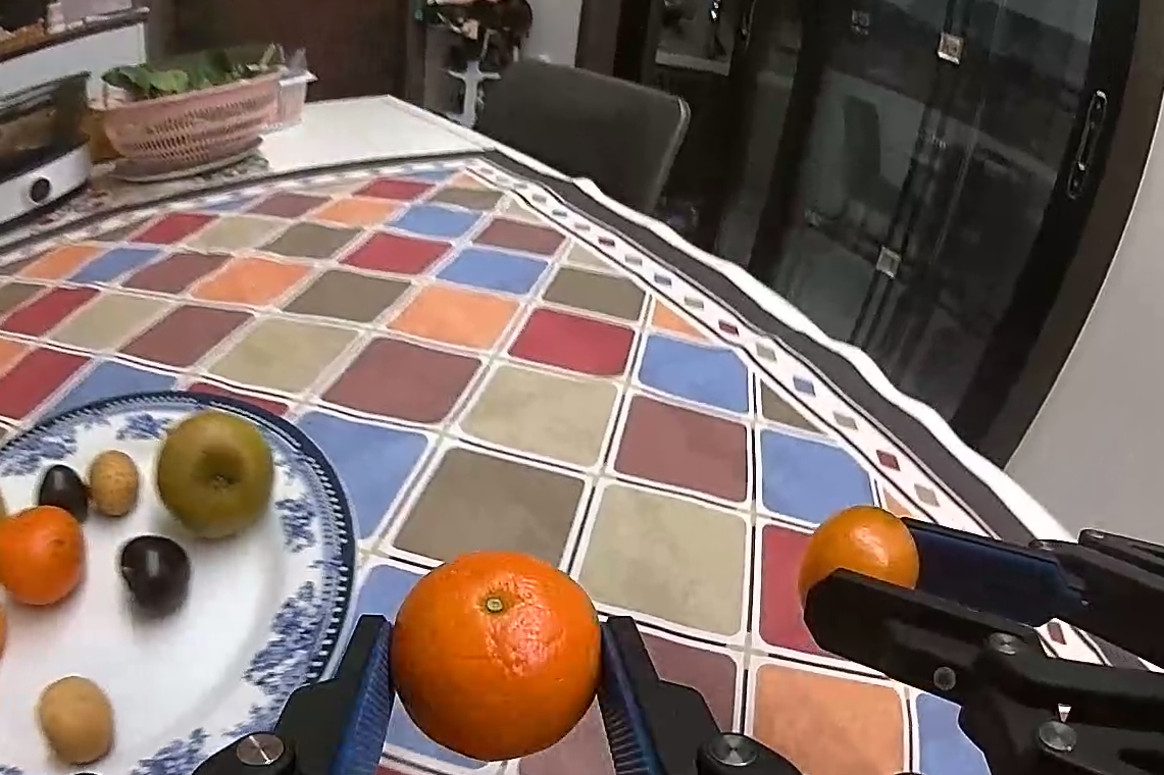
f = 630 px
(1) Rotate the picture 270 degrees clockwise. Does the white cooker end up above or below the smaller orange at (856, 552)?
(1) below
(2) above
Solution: 1
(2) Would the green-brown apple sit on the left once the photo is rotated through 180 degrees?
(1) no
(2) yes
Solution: 1
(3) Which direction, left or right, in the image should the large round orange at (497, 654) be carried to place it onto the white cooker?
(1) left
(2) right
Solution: 1
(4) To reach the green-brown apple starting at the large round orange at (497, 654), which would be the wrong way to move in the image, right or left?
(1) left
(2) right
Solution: 2
